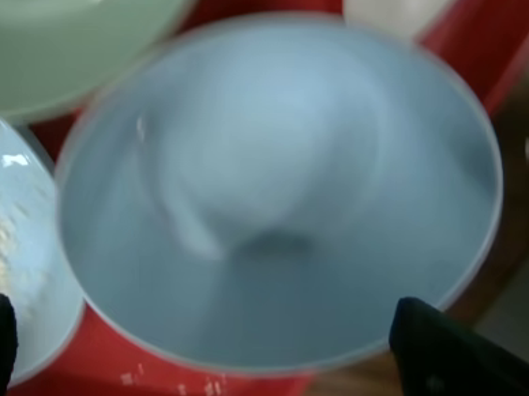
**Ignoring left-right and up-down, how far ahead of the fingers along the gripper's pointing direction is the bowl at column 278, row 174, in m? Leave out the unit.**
0.074

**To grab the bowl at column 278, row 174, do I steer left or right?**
right

